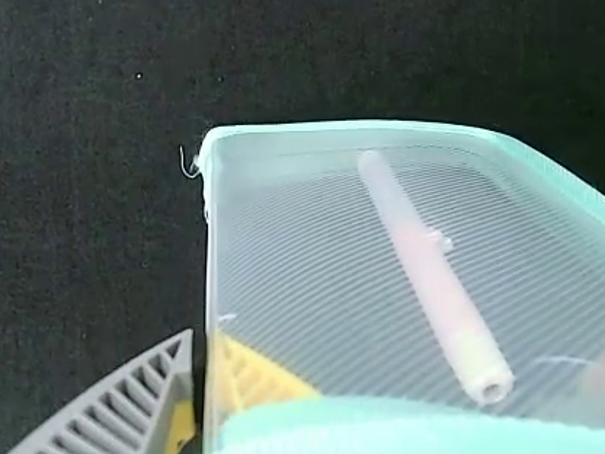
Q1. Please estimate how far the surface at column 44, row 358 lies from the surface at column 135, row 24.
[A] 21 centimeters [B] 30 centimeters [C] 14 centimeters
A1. C

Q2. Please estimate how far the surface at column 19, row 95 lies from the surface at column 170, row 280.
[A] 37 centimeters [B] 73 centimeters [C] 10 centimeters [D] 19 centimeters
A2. C

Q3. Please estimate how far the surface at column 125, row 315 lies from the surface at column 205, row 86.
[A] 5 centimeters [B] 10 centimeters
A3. B

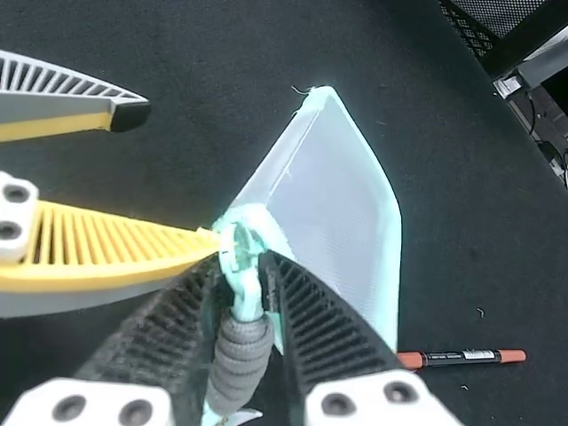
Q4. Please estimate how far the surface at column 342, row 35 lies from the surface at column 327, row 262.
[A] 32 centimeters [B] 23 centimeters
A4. B

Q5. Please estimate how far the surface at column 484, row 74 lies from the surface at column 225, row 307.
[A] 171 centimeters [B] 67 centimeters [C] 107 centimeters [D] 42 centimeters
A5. D

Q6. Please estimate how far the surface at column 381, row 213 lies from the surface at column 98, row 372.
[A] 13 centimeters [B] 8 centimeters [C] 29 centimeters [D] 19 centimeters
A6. C

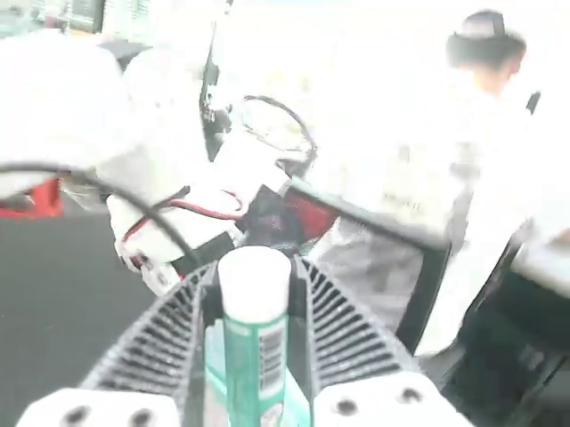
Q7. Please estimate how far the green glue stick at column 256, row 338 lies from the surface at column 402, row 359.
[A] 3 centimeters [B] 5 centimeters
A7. B

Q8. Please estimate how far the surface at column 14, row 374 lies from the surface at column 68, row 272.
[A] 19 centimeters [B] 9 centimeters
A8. A

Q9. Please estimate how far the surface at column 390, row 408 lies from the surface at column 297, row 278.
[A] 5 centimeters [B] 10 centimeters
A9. A

